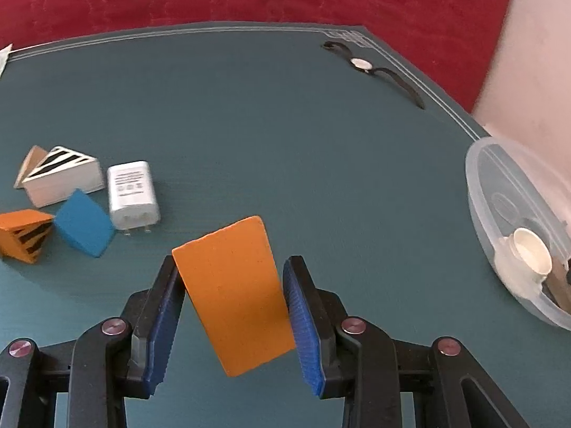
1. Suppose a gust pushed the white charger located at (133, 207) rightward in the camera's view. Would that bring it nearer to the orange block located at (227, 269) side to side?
Yes.
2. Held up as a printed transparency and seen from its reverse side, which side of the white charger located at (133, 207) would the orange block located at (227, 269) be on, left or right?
Left.
